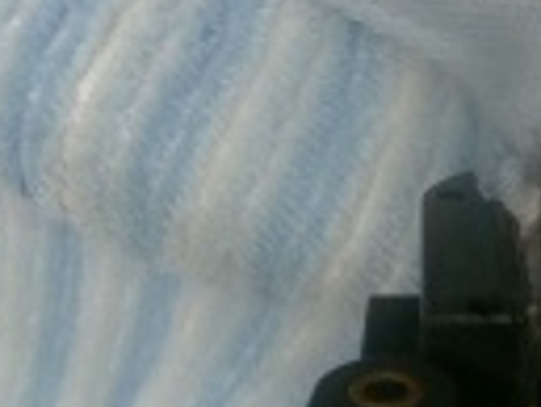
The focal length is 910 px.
**So how far is point (480, 56) from point (513, 39) (mm)? Roughly is fine.**
8

**So how far is point (320, 270) from point (350, 270) (mm)? Roughly is fine.**
8

**So how far is point (161, 44) from point (2, 27) (mm)? Roughly is fine.**
31

**What's the distance to point (320, 270) from the camera position (mm)? Roughly is fine.**
162

